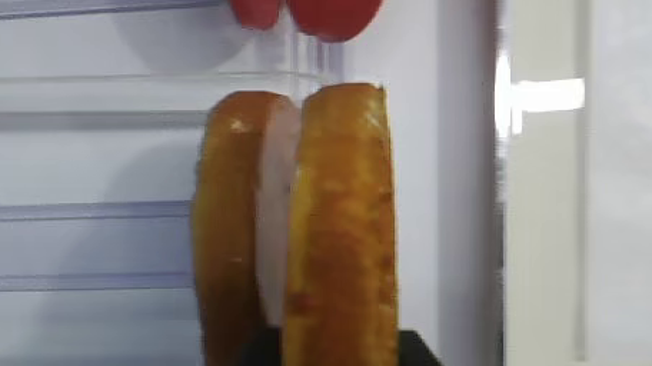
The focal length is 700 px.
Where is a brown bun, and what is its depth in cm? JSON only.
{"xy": [341, 290], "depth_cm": 9.9}
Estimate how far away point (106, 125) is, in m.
0.280
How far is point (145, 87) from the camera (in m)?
0.278
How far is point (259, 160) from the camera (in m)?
0.173
